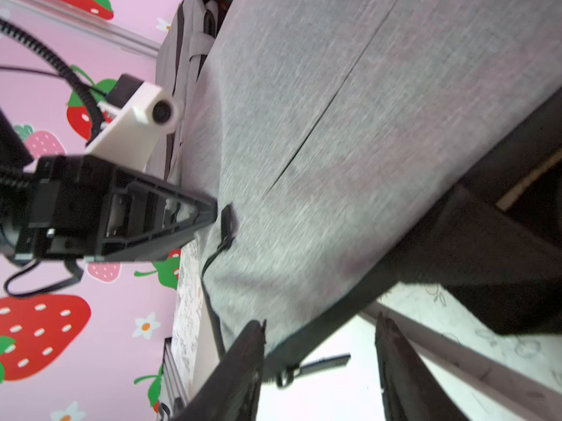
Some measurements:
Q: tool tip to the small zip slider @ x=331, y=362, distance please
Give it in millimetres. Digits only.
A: 93
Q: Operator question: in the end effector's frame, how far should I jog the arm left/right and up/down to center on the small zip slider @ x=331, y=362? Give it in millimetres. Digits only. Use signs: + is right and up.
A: (8, -83)
